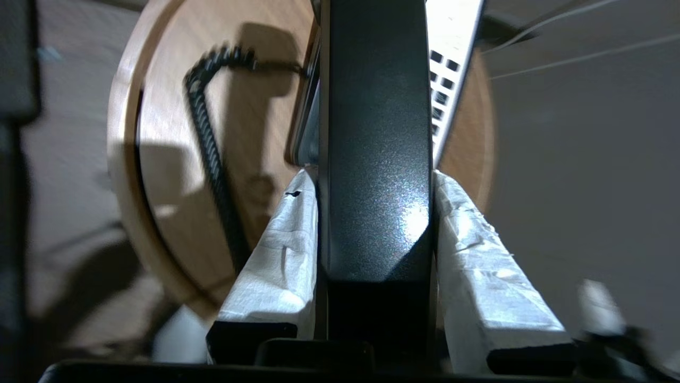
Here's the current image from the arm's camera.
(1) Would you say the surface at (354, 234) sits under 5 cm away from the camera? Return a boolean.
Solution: false
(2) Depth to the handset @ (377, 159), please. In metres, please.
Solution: approx. 0.096 m
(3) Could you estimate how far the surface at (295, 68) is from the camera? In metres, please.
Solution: approx. 0.316 m
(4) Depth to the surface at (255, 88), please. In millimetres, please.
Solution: approx. 301 mm
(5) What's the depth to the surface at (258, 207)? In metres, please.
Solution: approx. 0.316 m
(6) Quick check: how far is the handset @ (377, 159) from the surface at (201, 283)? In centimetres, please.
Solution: approx. 25.2 cm
